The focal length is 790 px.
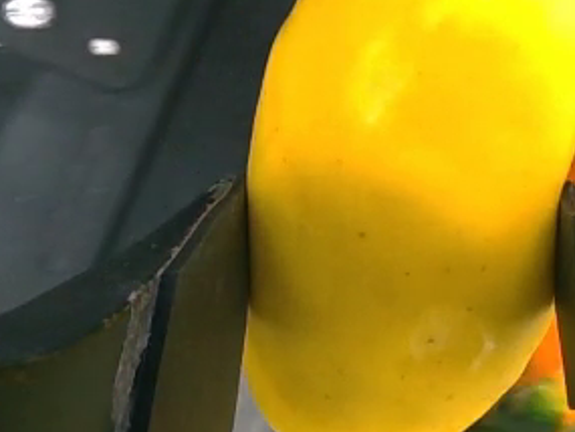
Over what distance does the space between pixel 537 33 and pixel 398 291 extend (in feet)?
0.15

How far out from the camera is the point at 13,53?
0.23 metres

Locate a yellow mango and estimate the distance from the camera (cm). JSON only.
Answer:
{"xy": [416, 172], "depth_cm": 12.1}

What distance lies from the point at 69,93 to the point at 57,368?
185 millimetres

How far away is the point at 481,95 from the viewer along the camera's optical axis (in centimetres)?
11.7

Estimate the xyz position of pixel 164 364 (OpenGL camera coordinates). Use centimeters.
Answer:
(-1.3, -1.6, -9.6)

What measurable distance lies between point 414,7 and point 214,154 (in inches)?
6.26

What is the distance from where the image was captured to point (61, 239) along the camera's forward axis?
258 mm

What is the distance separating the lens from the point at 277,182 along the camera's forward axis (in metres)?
0.13

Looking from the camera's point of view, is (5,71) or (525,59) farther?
(5,71)

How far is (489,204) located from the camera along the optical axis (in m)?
0.12

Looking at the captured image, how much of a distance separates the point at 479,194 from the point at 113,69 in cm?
14.9

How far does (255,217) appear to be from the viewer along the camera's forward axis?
13.6 cm

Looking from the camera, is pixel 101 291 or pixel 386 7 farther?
pixel 386 7

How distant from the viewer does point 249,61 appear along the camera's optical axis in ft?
0.86

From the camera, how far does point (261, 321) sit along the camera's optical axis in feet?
0.47

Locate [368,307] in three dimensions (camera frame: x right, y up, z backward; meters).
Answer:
(0.013, -0.015, -0.131)

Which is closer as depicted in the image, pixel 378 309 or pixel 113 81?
pixel 378 309
